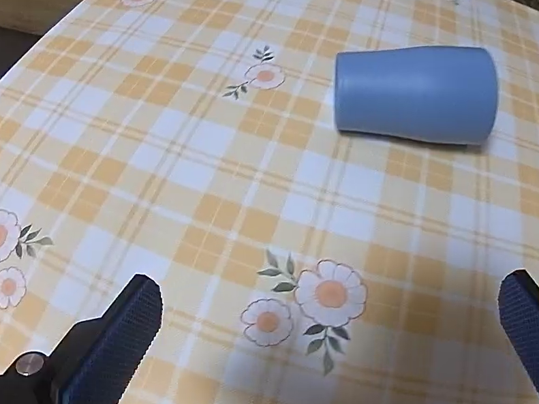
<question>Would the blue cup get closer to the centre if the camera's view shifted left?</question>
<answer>No</answer>
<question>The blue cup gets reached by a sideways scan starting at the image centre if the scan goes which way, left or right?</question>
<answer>Right</answer>
